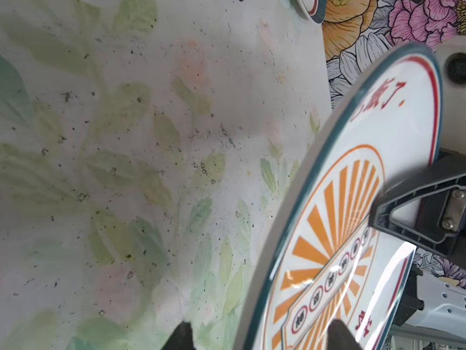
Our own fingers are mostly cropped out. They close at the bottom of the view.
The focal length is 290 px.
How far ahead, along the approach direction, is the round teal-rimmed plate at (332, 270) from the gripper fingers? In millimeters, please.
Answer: Approx. 46 millimeters.
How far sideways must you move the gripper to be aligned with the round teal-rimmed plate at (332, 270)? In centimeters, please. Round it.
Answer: About 3 centimeters right, I think.
